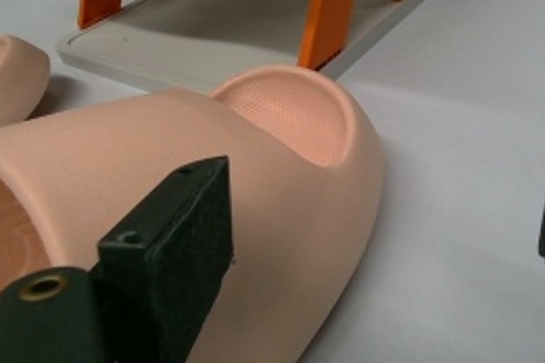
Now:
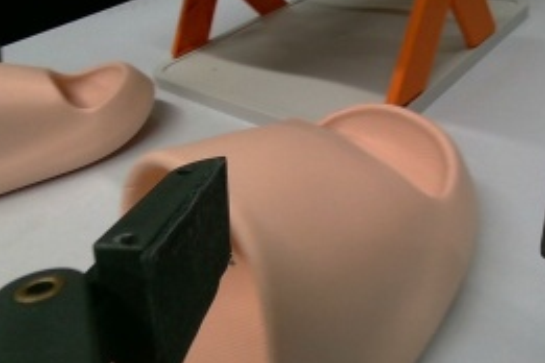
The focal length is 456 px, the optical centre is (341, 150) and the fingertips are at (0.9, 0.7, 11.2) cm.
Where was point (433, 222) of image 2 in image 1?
[323, 192]
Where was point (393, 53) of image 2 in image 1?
[305, 10]
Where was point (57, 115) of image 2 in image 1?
out of view
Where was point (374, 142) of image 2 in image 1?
[275, 109]
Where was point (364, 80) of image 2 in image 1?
[283, 42]
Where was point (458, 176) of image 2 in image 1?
[359, 140]
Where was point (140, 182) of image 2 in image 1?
out of view
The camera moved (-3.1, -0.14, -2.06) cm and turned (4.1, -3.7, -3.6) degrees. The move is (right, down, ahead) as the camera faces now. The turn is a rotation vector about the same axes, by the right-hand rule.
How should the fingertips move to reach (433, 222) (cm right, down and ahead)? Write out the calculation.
Same point in image 1: (323, 192)
Lens distortion: small
Corrected for the turn = (323, 192) rotated by (-4.1, 3.7, 3.6) degrees = (349, 225)
Parallax in x = 349 - 433 = -84 px
Pixels from centre = 349 - 341 = 8 px
Depth = (focal length * move right - pixels from centre * move ahead) / parallax = (456 * (-3.1) - 8 * (-2.06)) / (-84) = (-1413.6 - (-16.48)) / (-84) = -1397.12 / (-84) = 16.6 cm
Right of the camera = (x - centre x) * depth / focal length = (433 - 341) * 16.6 / 456 = 3.3 cm
Down from the camera = (y - centre y) * depth / focal length = (222 - 150) * 16.6 / 456 = 2.6 cm
From the fingertips = (right, down, depth) - fingertips = (3.3, 2.6, 16.6) - (0.9, 0.7, 11.2) = (2.4, 1.9, 5.4) cm
Between the fingers? no
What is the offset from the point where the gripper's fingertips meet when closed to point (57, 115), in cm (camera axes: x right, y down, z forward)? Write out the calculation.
Same point in image 1: out of view, so can't triangulate
Depth by eye ~ 27.8 cm
Right of the camera ~ -17.5 cm
Down from the camera ~ -2.1 cm
From the fingertips = (right, down, depth) - fingertips = (-17.5, -2.1, 27.8) - (0.9, 0.7, 11.2) = (-18.4, -2.8, 16.6) cm
Between the fingers? no
